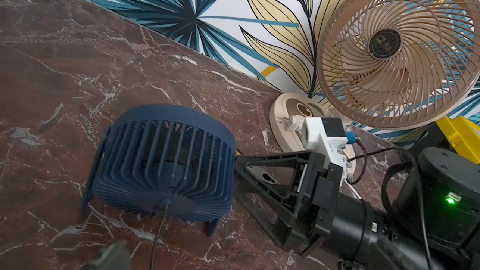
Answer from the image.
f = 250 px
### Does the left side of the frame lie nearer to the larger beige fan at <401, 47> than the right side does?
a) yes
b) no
b) no

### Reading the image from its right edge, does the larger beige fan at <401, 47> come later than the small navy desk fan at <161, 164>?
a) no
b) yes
a) no

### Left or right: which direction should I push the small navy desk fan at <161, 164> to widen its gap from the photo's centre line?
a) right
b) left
b) left

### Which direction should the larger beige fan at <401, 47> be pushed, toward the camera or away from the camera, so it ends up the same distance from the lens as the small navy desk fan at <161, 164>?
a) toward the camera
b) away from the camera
a) toward the camera

